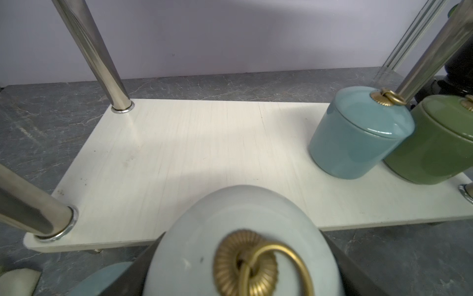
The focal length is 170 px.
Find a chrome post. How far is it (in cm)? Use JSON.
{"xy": [73, 9], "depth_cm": 15.5}
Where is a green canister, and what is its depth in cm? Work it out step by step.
Position in the image: (434, 154)
Opposite edges: (428, 96), (428, 184)
Apparent size = 184 - 96 = 88 px
Physical size ~ 9.7 cm
Distance = focal length * physical size / apparent size = 170 * 9.7 / 88 = 18.7 cm
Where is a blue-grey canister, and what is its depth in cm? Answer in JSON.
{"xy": [367, 122], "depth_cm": 15.2}
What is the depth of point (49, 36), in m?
0.342
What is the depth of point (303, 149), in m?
0.230
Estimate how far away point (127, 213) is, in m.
0.158
